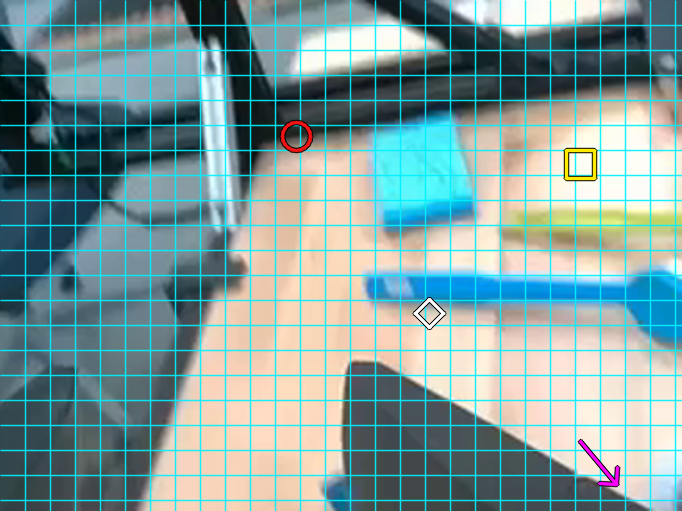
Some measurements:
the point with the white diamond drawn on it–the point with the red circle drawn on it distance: 0.254 m
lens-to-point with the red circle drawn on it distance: 0.778 m
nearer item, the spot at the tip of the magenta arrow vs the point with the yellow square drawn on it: the spot at the tip of the magenta arrow
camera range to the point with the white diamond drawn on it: 0.584 m
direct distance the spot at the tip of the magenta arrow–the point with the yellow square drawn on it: 0.255 m
